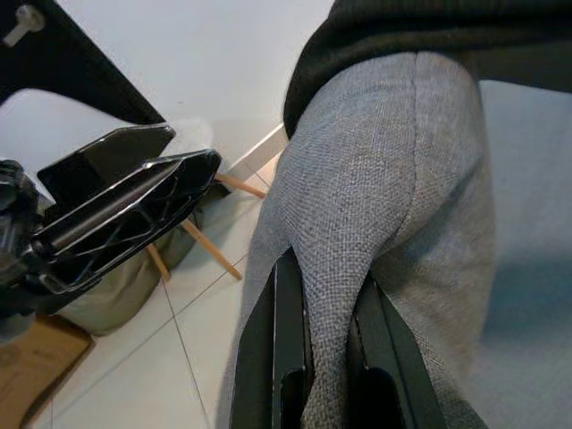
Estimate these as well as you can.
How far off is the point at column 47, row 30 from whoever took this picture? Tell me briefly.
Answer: From the lens, the point at column 47, row 30 is about 89.7 centimeters away.
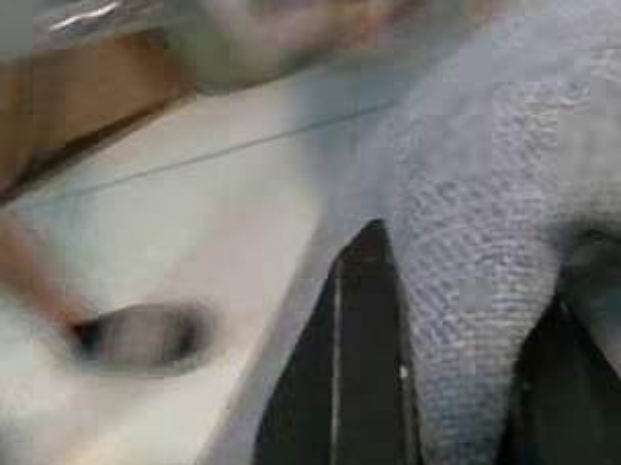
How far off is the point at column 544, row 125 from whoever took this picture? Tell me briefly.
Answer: From the lens, the point at column 544, row 125 is about 7.7 centimeters away.
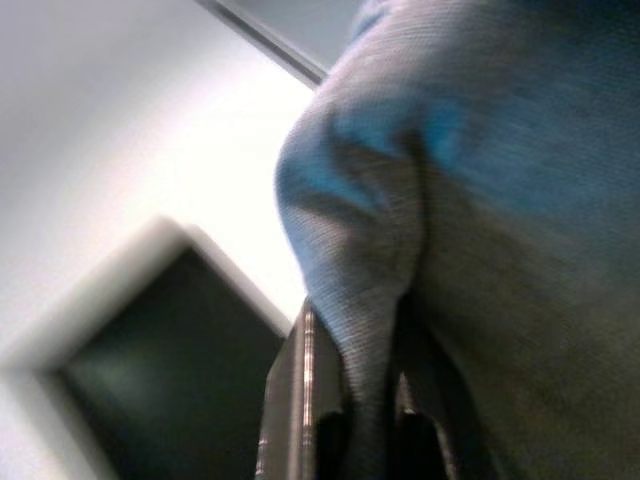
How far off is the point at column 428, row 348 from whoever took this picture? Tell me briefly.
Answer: From the lens, the point at column 428, row 348 is about 6.9 centimeters away.
